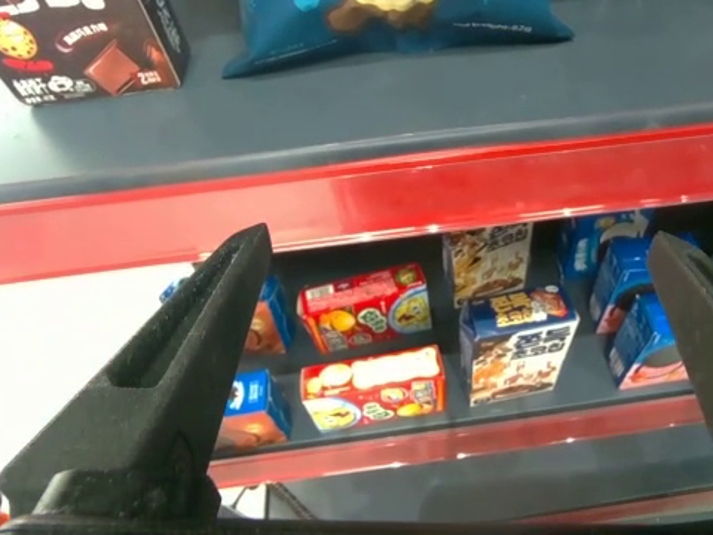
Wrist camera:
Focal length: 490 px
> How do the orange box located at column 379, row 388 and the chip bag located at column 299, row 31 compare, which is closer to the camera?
chip bag
